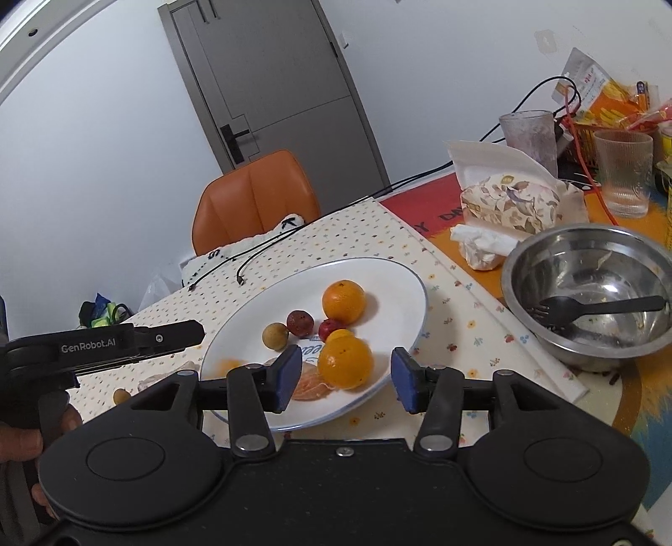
Give the depth of the steel bowl relative to the camera. Use centimeters. Just the number.
Answer: 17.5
What distance separates the white plate at (391, 290) from the camera, in centimeters? Just the number.
Answer: 28.1
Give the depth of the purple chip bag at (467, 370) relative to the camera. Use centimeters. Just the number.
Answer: can't see any purple chip bag
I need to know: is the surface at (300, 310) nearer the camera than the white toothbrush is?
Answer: can't see any white toothbrush
